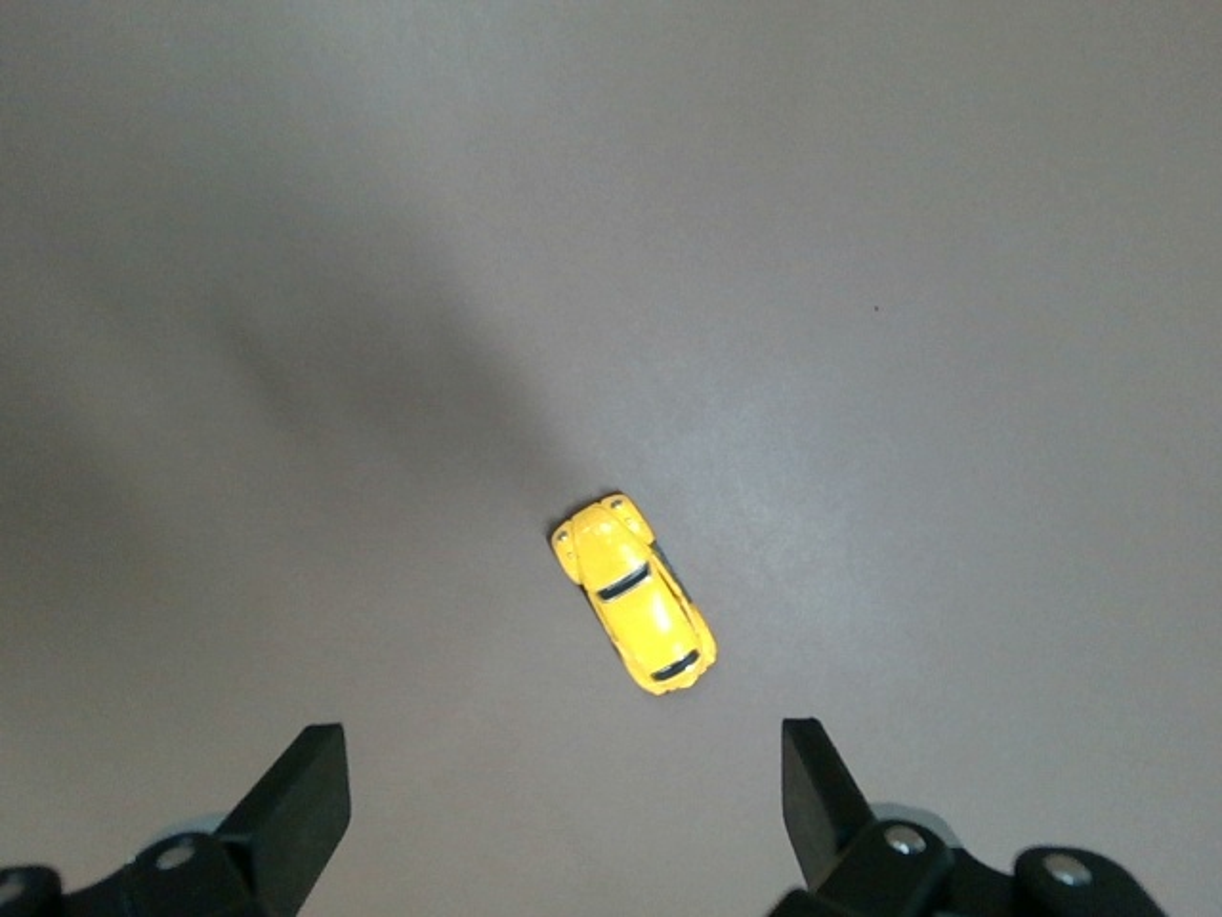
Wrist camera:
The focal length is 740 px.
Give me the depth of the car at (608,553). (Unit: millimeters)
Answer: 351 mm.
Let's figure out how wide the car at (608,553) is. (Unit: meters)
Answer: 0.042 m.
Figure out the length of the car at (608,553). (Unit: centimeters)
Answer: 10.3 cm.
